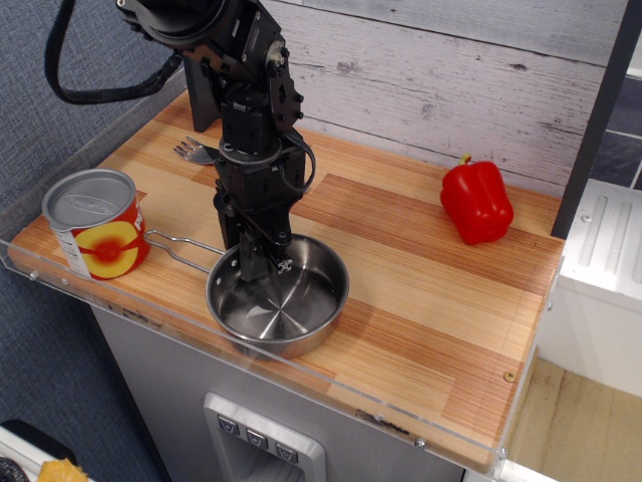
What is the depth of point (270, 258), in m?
0.420
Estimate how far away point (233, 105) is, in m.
0.368
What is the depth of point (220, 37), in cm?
29.2
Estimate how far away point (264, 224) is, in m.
0.407
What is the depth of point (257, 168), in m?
0.395
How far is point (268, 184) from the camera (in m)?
0.409
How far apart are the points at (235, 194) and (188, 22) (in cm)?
16.9
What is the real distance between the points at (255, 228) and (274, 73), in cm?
12.3
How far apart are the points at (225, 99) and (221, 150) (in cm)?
3.4
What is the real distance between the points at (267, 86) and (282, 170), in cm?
5.6
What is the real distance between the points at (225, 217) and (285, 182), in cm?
6.3
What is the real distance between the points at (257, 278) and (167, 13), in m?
0.221
